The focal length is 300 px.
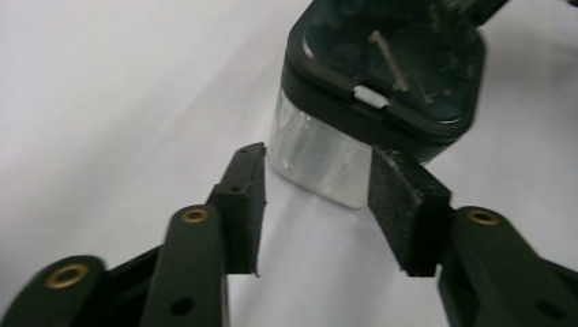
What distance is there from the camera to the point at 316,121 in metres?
0.12

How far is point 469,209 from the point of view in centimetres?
7.3

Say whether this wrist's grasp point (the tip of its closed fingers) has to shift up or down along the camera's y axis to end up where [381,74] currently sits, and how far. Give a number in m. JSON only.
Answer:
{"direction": "up", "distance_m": 0.036}

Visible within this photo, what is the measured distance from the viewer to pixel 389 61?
0.12 m

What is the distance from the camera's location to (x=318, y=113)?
12.0 cm

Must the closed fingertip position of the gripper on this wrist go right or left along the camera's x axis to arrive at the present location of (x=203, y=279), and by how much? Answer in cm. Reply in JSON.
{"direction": "left", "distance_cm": 2.6}

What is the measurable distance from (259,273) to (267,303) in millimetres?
15

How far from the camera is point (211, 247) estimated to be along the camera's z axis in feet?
0.21

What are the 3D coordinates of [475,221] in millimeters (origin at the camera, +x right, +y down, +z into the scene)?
(43, 13, 68)

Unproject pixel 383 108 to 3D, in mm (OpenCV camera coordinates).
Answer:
(35, -21, 110)

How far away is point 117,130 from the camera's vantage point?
0.17 m

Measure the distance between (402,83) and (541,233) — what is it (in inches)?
6.58

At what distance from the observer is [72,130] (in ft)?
0.56

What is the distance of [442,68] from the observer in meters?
0.12

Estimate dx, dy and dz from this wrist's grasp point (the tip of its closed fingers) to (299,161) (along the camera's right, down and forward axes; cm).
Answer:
(-0.4, -0.3, 4.6)

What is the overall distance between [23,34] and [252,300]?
0.730 ft

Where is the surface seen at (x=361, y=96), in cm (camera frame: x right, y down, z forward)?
(2.7, -2.5, 11.1)

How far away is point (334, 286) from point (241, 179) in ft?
0.35

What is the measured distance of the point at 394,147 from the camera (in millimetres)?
98

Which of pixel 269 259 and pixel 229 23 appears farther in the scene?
pixel 229 23

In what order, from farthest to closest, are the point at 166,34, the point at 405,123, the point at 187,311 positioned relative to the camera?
the point at 166,34 > the point at 405,123 > the point at 187,311

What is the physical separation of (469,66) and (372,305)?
12.5 centimetres

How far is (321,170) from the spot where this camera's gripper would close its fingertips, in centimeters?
4.5

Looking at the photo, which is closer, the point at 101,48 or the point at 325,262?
the point at 325,262

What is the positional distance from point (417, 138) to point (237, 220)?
70 millimetres

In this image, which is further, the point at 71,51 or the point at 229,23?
the point at 229,23

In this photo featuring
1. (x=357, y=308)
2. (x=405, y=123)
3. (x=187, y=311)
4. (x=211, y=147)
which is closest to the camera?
(x=187, y=311)
